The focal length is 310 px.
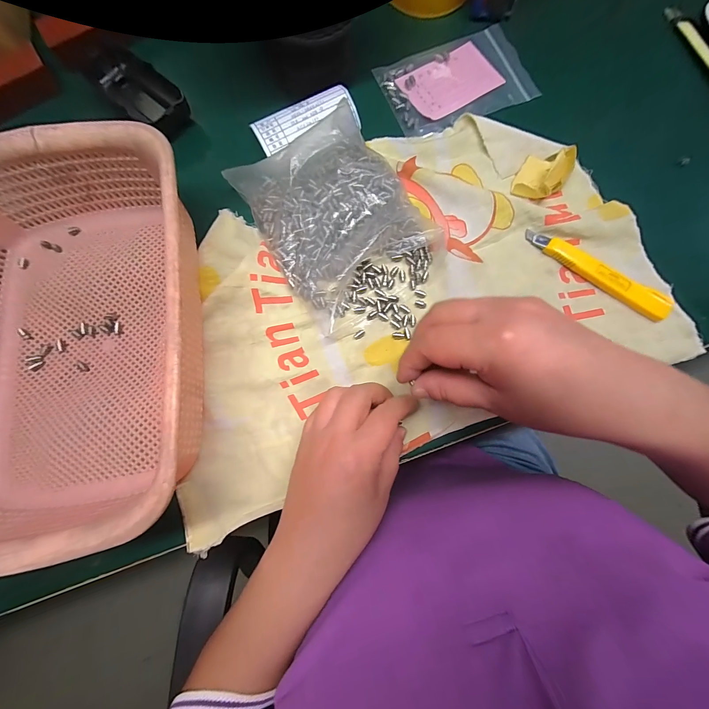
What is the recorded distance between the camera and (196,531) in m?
0.241

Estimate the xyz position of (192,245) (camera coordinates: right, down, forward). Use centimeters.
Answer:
(-14.1, -9.5, 26.8)

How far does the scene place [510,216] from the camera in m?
0.287

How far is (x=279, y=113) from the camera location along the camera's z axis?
1.006 ft

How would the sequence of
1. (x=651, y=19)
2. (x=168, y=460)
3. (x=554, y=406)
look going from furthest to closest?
(x=651, y=19)
(x=168, y=460)
(x=554, y=406)

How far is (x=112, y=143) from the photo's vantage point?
23.4 centimetres

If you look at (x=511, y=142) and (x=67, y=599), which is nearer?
(x=511, y=142)

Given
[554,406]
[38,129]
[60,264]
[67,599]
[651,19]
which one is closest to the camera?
[554,406]

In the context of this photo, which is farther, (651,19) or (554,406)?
(651,19)

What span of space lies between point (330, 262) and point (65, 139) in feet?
0.715

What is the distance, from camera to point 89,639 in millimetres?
1195

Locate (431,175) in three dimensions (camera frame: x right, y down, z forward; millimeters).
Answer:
(74, -173, 295)

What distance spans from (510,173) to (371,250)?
162 mm

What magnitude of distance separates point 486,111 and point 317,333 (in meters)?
0.298

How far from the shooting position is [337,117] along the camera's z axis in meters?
0.273

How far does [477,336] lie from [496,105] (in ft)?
1.049

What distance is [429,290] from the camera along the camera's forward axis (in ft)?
0.921

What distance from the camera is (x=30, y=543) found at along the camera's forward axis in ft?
0.553

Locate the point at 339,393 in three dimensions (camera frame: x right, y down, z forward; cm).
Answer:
(-1.1, 2.9, 22.7)

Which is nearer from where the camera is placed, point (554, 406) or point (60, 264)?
point (554, 406)

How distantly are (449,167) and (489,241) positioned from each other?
89 mm

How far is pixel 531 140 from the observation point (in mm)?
298

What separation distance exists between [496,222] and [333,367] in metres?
0.207
